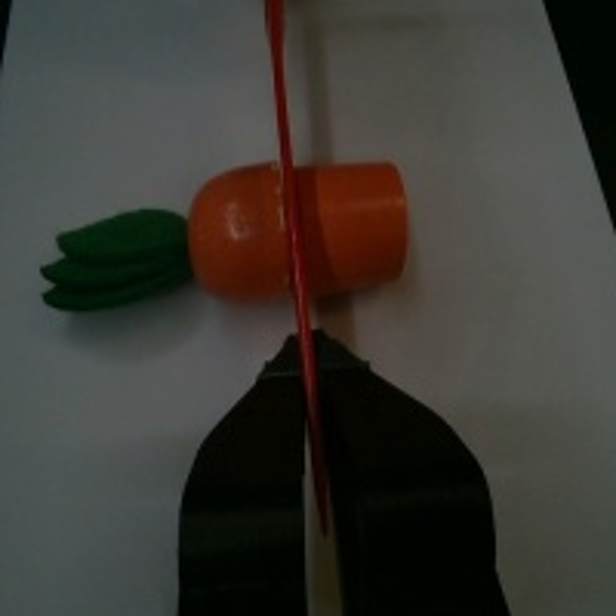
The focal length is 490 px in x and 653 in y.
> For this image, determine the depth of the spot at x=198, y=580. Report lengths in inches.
3
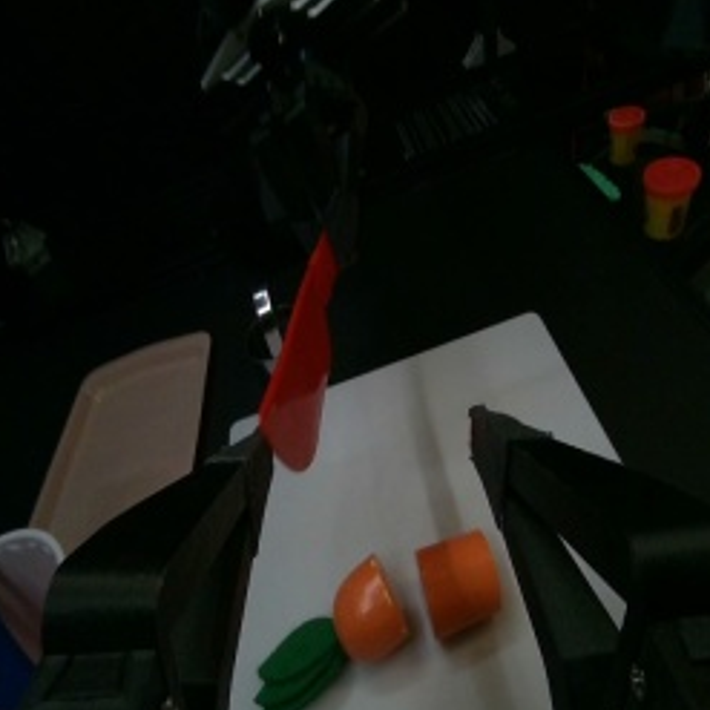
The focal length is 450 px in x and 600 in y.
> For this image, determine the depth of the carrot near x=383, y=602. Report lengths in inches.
10
